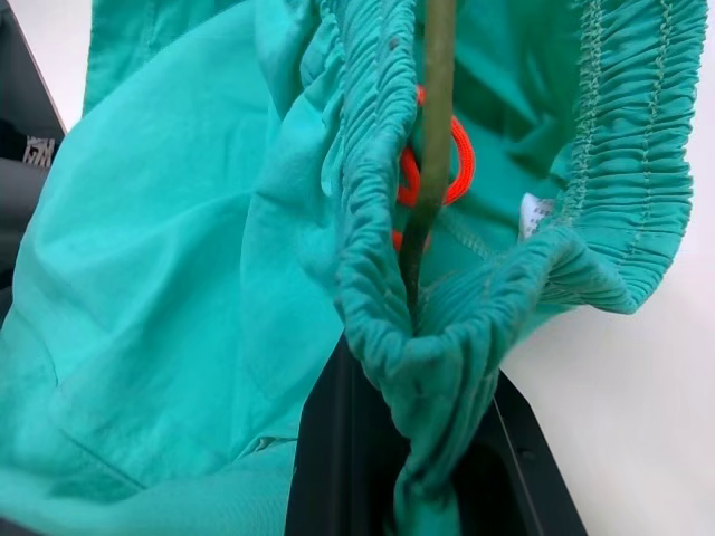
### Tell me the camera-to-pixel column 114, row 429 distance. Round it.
It's roughly 12 centimeters from the lens.

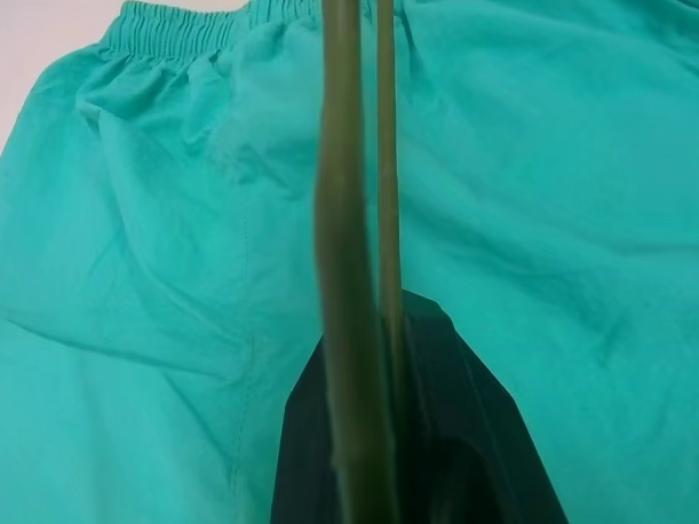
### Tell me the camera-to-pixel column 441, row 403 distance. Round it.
It's roughly 6 centimeters from the lens.

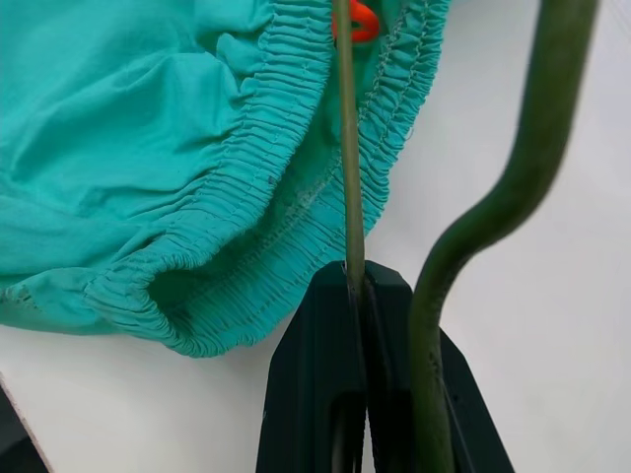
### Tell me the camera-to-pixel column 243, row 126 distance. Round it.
It's roughly 11 centimeters from the lens.

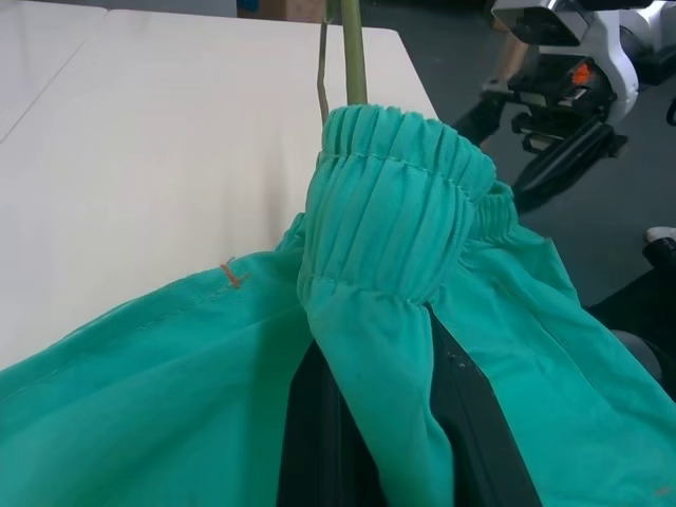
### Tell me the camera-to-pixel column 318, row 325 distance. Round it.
It's roughly 7 centimeters from the lens.

